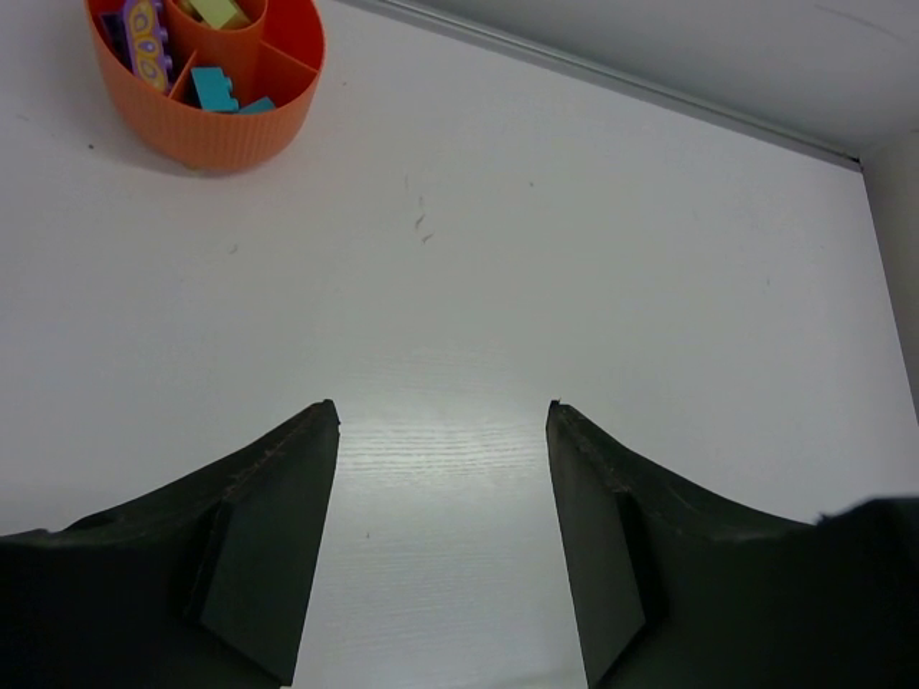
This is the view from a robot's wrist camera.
forward reach from fingertips to the orange bowl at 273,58:
325 millimeters
left or right from the gripper to the orange bowl:
Left
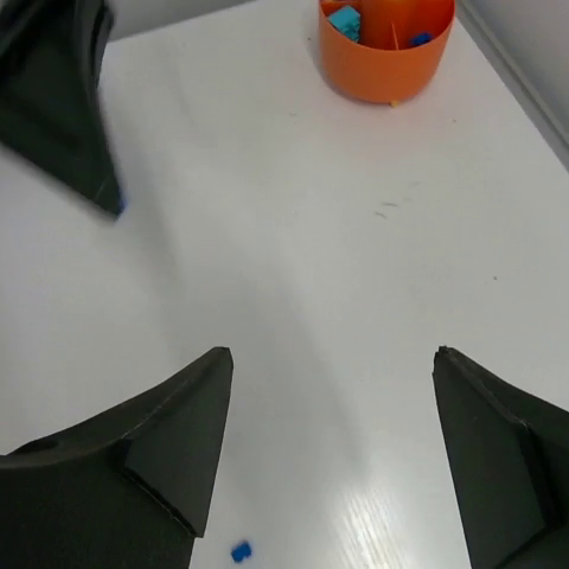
forward reach from fingertips to the orange bowl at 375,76:
430 millimeters
left or right from the gripper to the orange bowl:
Right
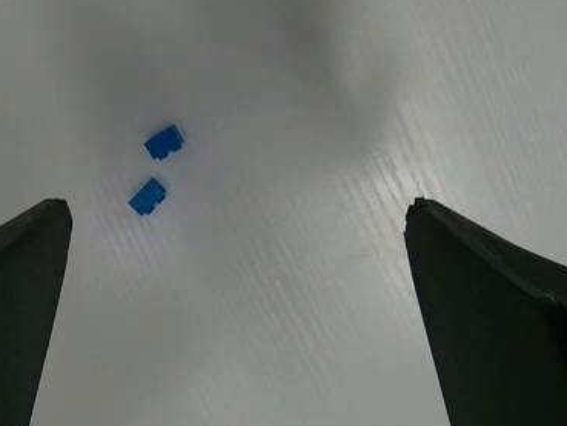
forward reach from fingertips to the small blue brick at 169,140:
101 millimeters
left or right from the gripper to the small blue brick at 169,140:
Left
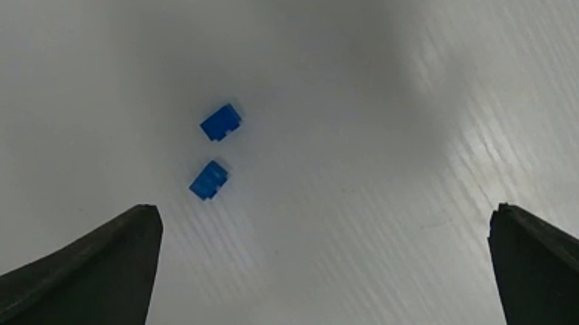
forward reach from fingertips to the small blue brick at 227,120:
101 millimeters
left or right from the gripper to the small blue brick at 227,120:
Left
